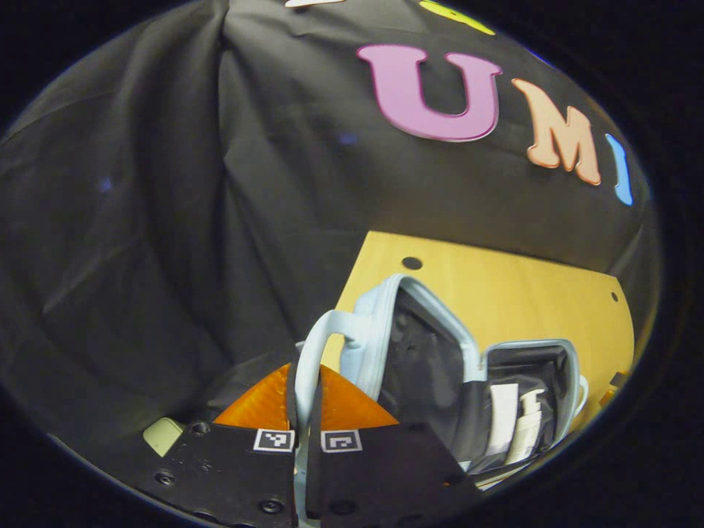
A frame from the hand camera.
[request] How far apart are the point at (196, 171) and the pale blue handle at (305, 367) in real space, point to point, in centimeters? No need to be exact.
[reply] 58 cm
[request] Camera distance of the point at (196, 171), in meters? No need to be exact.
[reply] 0.44 m
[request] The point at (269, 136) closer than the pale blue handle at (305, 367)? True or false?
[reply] false
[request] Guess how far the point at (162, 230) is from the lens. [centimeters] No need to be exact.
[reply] 40 cm
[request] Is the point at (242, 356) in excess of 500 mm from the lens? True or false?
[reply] true
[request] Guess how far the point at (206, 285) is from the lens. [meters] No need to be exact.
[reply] 0.57 m
